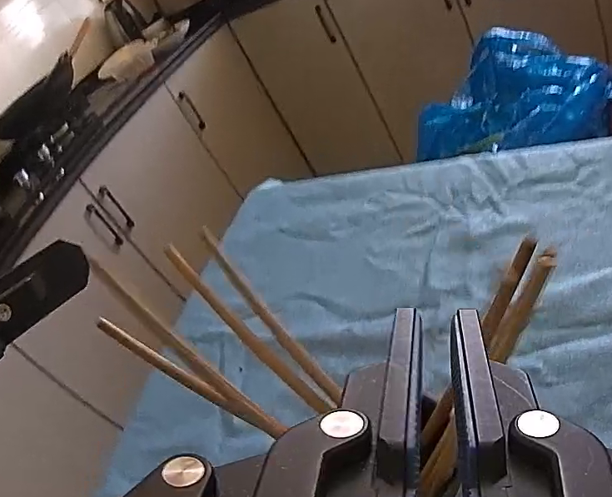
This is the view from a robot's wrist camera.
Question: How far does the camera sit from the point at (535,453)? [inches] Digits only.
Answer: 2.8

Question: How far does the camera sit from the point at (306,119)? [inches] Digits only.
Answer: 67.8

Question: How far does the camera sit from the point at (585,266)? [inches] Digits only.
Answer: 14.0

Question: How far does the camera sit from the point at (180,17)? [inches] Digits only.
Answer: 61.0

Question: How far does the camera sit from the point at (516,62)? [inches] Digits only.
Answer: 28.9

